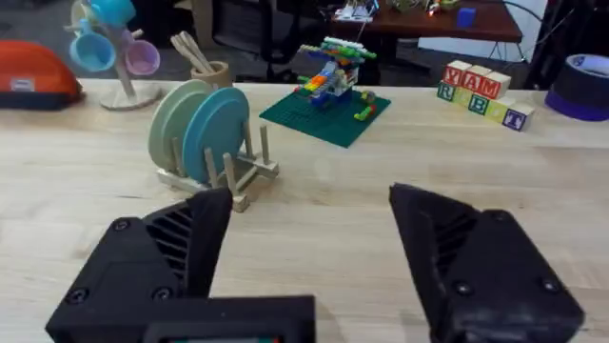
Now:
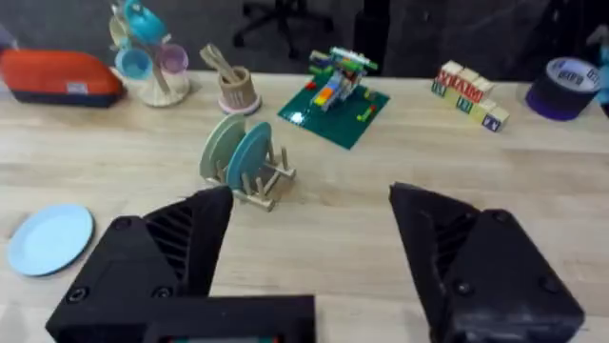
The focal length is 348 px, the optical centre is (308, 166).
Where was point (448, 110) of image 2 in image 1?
[460, 113]
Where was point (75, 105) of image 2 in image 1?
[19, 107]
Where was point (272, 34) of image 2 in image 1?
hidden
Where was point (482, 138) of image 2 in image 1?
[506, 136]
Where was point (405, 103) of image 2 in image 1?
[410, 106]
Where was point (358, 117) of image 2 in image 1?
[355, 115]
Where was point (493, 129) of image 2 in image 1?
[516, 127]
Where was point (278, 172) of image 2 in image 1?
[256, 167]
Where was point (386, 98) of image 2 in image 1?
[387, 101]
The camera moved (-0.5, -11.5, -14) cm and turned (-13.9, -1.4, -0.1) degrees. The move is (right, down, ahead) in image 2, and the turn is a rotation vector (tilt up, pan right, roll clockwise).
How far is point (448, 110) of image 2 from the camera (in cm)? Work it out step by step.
In image 1: (460, 113)
Lens distortion: small
Corrected for the turn = (460, 113) rotated by (13.9, 1.4, 0.1) degrees = (482, 21)
Disparity in y = 21 - 110 = -89 px
Pixels from centre = 21 - 166 = -145 px
Depth = (focal length · move down - pixels from centre · move ahead) / disparity = (348 · (-11.5) - (-145) · (-14)) / (-89) = (-4002 - 2030) / (-89) = -6032 / (-89) = 67.8 cm
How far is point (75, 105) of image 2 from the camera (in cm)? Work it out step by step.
In image 1: (19, 107)
Lens distortion: small
Corrected for the turn = (19, 107) rotated by (13.9, 1.4, 0.1) degrees = (13, 16)
Disparity in y = 16 - 105 = -89 px
Pixels from centre = 16 - 166 = -150 px
Depth = (focal length · move down - pixels from centre · move ahead) / disparity = (348 · (-11.5) - (-150) · (-14)) / (-89) = (-4002 - 2100) / (-89) = -6102 / (-89) = 68.6 cm
